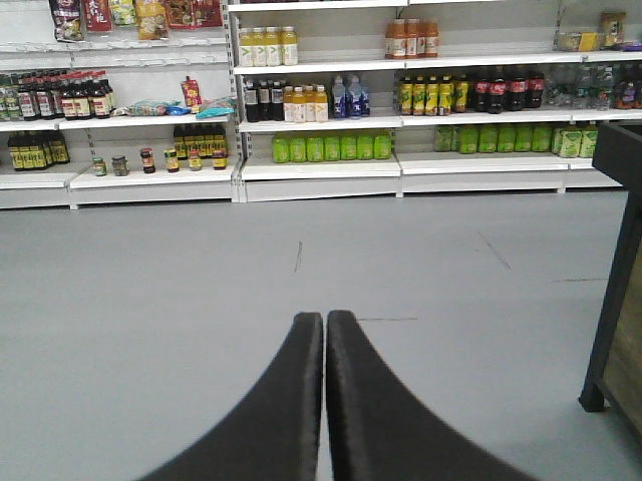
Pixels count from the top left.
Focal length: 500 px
Input: Which is the closer of the two, the spot at pixel x=115, y=25 or the spot at pixel x=472, y=233? Tell me briefly.
Output: It's the spot at pixel x=472, y=233.
Input: Say the depth of the spot at pixel x=18, y=399. Measure in meters. No need to be exact. Tell me briefly.
Output: Estimated at 1.5 meters.
Input: Nearer to camera: the spot at pixel x=545, y=46, or the spot at pixel x=237, y=294? Tell me briefly.
Output: Looks like the spot at pixel x=237, y=294.
Input: depth from camera for the spot at pixel x=147, y=62
Measure in meters. No need to be exact. Tell me briefly.
Output: Close to 2.9 meters.
Input: Please report the distance between the lens and the spot at pixel x=140, y=92. Measure in meters. No need to be exact. Tell me briefly.
Output: I'd estimate 3.0 meters.
